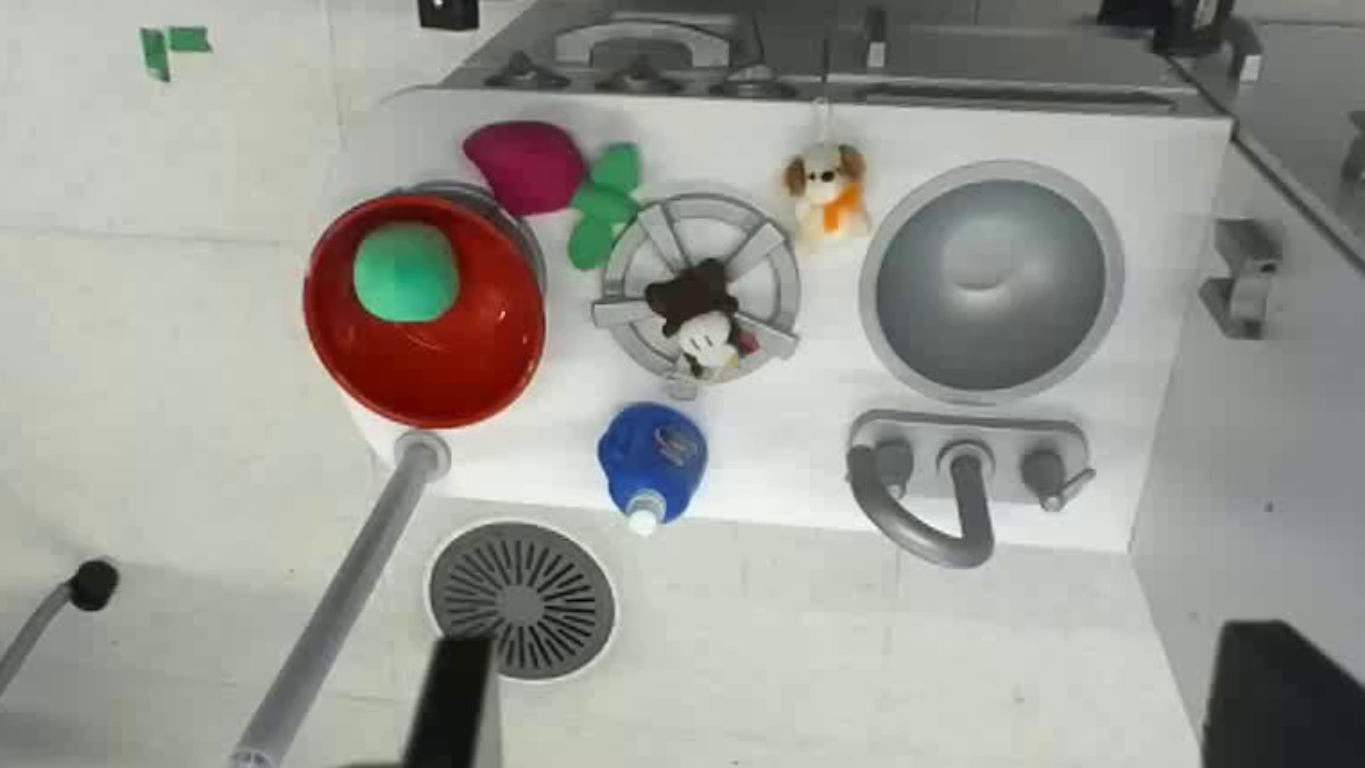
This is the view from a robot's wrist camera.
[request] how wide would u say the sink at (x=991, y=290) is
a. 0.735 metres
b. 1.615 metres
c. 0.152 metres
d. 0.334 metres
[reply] c.
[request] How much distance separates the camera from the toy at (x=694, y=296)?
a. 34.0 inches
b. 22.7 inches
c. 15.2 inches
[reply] a.
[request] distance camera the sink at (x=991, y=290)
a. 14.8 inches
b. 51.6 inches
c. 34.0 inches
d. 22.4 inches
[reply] c.
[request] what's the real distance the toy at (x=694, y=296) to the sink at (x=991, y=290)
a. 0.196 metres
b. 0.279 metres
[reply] a.
